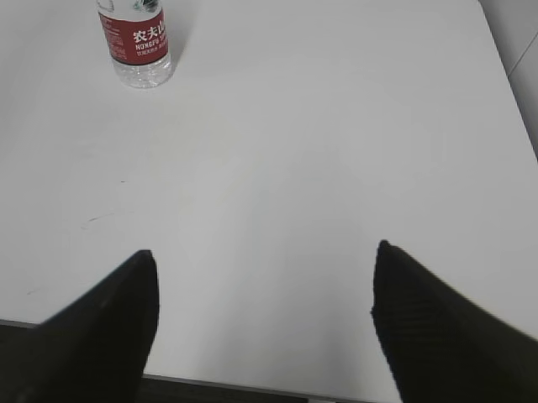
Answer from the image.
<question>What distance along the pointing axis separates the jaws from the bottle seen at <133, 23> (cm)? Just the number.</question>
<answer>33.5</answer>
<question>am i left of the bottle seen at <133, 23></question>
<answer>No.</answer>
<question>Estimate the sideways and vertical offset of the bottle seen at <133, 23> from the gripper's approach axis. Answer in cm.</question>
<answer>left: 12.3 and up: 5.1</answer>
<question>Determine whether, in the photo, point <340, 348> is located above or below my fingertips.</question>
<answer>Below.</answer>
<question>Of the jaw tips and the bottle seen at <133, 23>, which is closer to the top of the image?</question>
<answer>The bottle seen at <133, 23>.</answer>
